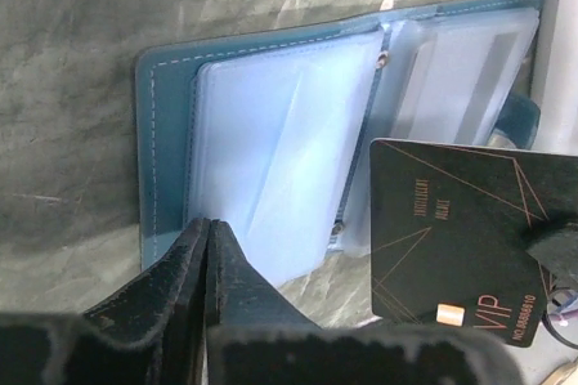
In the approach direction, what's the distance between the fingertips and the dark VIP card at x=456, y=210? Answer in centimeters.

0.9

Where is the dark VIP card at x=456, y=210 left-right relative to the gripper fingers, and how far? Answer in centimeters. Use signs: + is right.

+6.8

